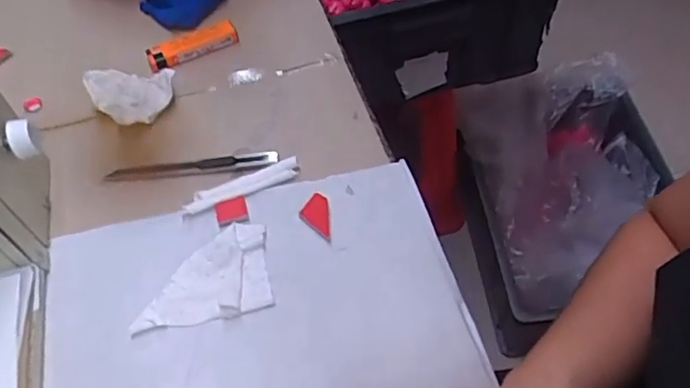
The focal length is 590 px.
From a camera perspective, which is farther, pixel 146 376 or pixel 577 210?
pixel 577 210

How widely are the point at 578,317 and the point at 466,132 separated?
810mm

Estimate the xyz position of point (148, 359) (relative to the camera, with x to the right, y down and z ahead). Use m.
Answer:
(-0.121, 0.102, 0.364)

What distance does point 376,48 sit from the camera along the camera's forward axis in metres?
0.682

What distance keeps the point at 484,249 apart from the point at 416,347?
82.7cm

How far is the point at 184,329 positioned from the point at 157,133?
0.175 metres

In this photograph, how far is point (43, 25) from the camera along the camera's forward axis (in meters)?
0.780

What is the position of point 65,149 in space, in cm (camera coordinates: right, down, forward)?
(-21.9, -3.5, 46.5)

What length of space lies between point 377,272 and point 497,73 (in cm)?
49.3

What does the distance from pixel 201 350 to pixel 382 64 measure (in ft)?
1.483

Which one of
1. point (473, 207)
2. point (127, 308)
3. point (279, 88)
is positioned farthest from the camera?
point (473, 207)

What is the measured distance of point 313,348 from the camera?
362mm

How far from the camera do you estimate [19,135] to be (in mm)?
381

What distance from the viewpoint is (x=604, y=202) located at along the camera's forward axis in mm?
1037

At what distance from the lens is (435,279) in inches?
14.98

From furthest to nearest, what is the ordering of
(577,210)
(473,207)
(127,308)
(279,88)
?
(473,207)
(577,210)
(279,88)
(127,308)

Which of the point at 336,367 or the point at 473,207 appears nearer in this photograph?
the point at 336,367

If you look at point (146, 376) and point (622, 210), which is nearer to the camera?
point (146, 376)

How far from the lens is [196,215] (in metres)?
0.421

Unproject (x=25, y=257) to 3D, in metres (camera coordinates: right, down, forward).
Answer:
(-0.207, 0.041, 0.384)

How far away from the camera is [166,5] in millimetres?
548

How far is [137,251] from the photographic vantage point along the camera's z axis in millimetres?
412

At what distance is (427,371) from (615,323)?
0.362 feet
